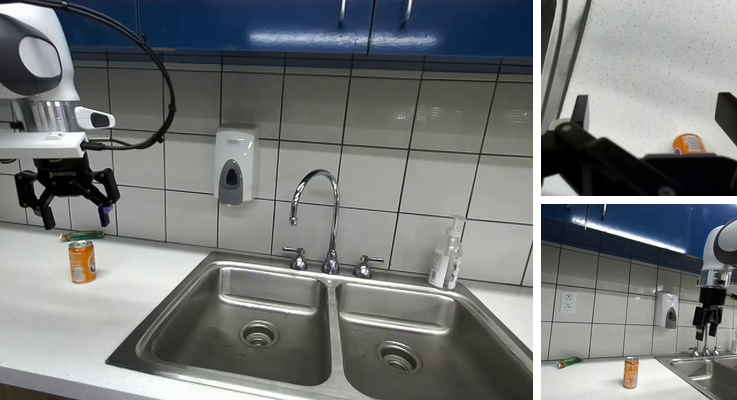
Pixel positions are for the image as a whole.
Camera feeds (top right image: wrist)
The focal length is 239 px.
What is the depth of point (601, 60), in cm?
41.3
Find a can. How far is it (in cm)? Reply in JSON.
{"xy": [688, 144], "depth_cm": 44.0}
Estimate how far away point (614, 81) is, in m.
0.43
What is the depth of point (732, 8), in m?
0.36
